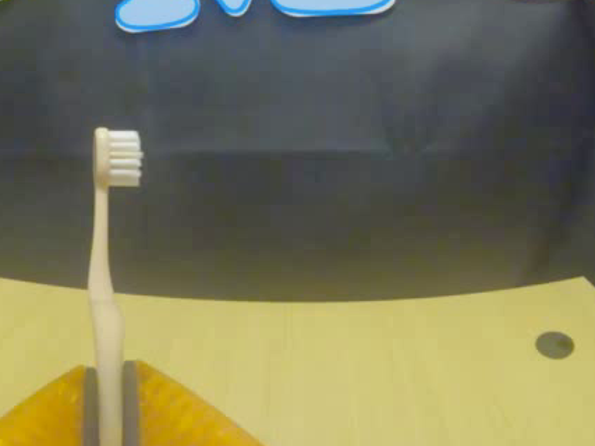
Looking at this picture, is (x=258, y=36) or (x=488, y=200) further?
(x=488, y=200)

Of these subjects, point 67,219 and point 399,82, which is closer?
point 399,82

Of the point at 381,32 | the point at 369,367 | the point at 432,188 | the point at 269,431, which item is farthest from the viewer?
the point at 432,188

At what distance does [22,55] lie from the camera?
484mm

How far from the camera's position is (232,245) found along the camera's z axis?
56.6 cm

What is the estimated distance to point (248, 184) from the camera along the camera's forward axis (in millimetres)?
539

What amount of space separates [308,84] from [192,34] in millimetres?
154

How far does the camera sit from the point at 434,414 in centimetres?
35.8

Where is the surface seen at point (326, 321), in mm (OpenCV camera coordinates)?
(40, 124, 502)

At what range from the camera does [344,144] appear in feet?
1.70

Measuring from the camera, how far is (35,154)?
0.54 m

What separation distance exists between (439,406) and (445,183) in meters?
0.29

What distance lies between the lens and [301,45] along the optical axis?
48.3 cm

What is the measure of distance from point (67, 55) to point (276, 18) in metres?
0.28

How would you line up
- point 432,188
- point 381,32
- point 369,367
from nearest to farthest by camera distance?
point 369,367, point 381,32, point 432,188

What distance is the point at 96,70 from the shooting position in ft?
1.63

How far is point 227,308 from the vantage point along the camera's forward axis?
1.699 ft

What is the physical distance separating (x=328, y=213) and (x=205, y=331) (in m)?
0.21

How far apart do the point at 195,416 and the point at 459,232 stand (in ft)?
1.63

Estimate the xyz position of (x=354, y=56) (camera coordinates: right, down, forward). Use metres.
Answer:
(0.079, -0.207, 0.485)

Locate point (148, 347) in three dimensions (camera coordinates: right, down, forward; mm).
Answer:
(-143, 150, 431)

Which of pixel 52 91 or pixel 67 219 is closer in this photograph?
pixel 52 91

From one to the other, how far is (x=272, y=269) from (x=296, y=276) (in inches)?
1.28
